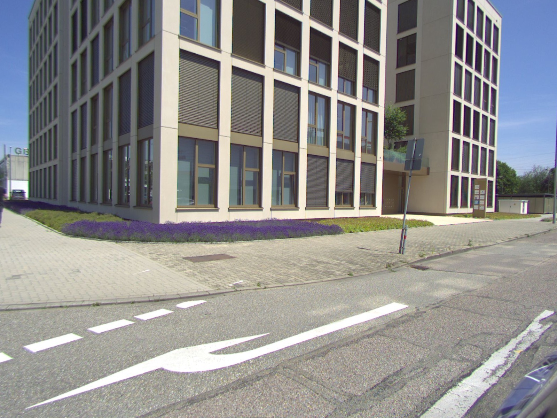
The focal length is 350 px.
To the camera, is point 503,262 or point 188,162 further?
point 188,162

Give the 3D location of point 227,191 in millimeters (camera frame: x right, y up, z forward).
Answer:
(-2402, 770, 16089)

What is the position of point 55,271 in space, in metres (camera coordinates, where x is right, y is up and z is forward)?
(-4.57, -1.23, 6.85)

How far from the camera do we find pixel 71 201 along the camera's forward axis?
25.1 meters

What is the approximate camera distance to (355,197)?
2318 centimetres

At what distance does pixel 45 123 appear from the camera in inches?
1287

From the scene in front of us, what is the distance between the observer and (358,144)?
76.1ft

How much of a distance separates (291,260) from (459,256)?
555cm

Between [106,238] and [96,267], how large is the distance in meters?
3.68

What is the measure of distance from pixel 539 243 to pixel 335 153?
10.9m

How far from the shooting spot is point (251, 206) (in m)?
17.4

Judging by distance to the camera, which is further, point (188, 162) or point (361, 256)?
point (188, 162)

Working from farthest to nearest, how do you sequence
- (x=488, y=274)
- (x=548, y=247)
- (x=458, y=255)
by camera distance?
(x=548, y=247) → (x=458, y=255) → (x=488, y=274)

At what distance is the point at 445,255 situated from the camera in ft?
37.1

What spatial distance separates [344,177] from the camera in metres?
22.6

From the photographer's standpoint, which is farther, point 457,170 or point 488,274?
point 457,170

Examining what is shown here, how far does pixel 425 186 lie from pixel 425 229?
1803 centimetres

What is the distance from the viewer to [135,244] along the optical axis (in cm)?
1014

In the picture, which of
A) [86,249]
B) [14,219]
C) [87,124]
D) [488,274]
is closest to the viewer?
[488,274]

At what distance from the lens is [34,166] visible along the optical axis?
38447 mm

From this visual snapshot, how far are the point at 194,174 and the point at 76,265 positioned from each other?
27.2 ft

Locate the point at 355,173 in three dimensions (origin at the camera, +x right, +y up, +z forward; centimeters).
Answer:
(508, 222, 2318)

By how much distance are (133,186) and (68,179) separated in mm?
13678
